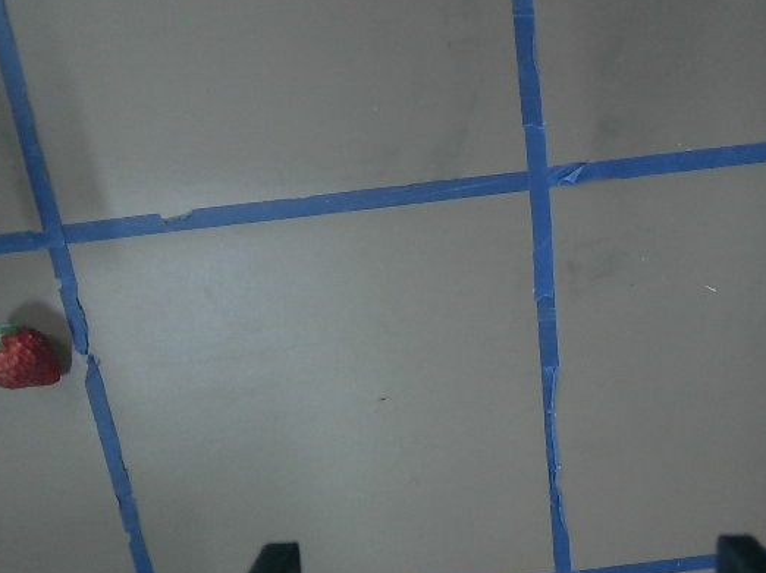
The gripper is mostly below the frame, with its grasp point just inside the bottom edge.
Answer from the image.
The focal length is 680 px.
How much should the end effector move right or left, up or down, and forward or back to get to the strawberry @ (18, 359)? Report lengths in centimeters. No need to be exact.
left 22, then up 2, then forward 17
